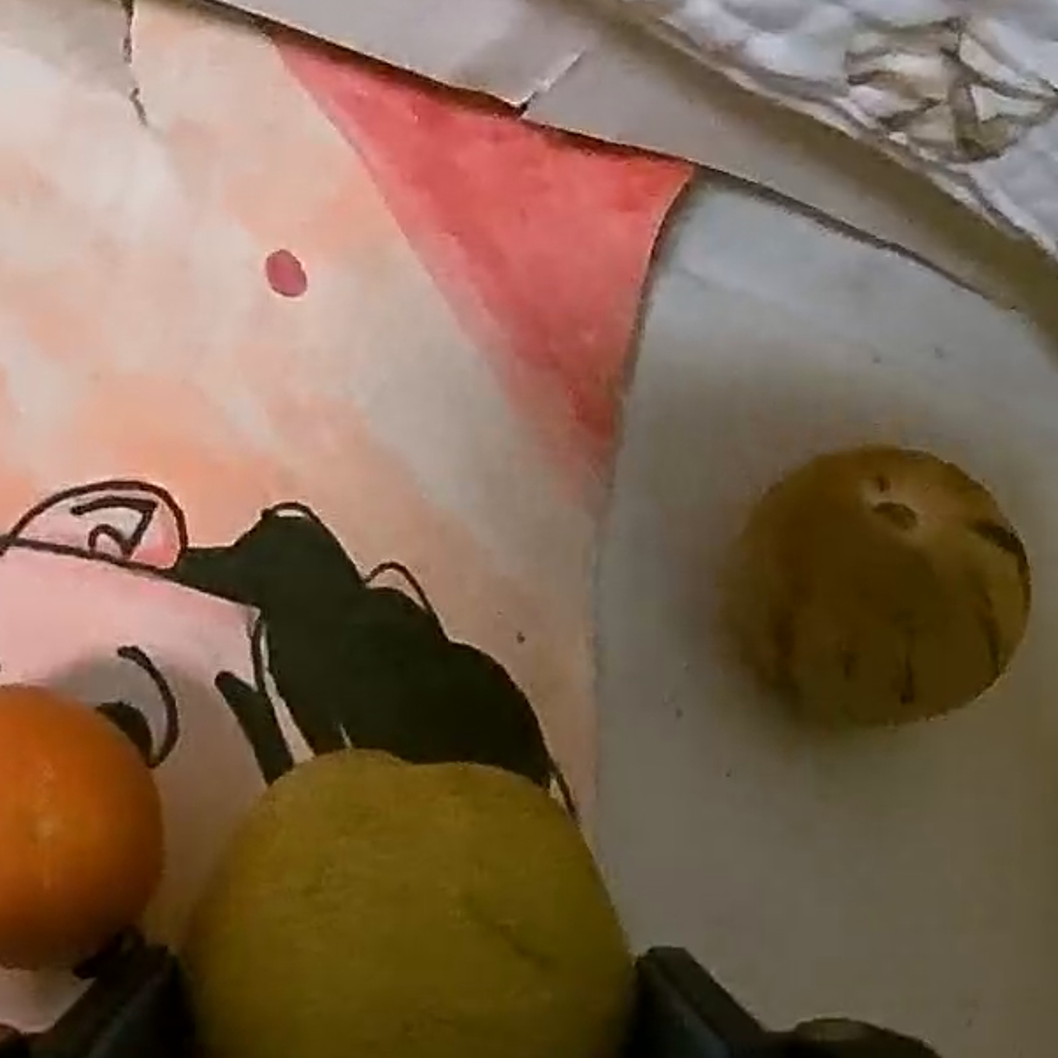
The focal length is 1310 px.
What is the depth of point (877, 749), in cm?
23.4
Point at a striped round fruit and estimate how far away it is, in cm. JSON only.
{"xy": [877, 586], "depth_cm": 19.7}
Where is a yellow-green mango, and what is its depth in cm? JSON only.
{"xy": [406, 1051], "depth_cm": 12.9}
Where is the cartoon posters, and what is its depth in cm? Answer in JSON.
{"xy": [78, 269], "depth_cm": 18.8}
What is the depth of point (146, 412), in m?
0.189
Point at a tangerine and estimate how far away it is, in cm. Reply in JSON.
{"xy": [25, 826], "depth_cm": 14.5}
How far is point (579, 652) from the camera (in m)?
0.212
